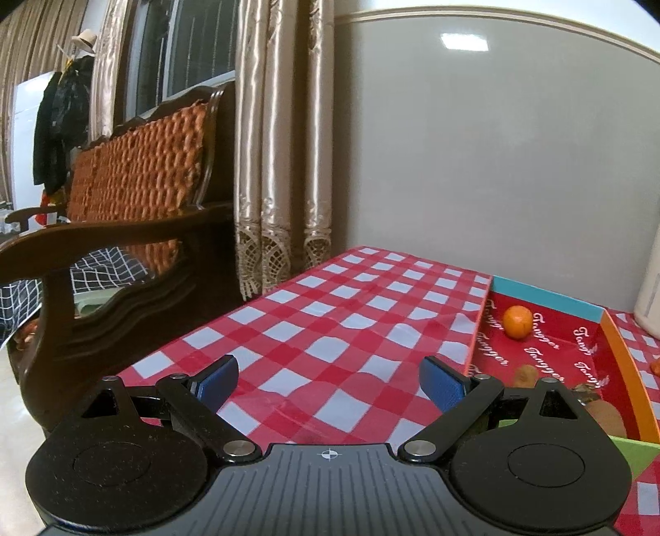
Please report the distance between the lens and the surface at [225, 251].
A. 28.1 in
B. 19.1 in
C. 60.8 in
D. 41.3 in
A
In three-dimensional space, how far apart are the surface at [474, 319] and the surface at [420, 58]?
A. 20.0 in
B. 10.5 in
A
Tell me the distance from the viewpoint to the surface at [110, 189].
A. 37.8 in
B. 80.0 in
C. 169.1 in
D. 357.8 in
A
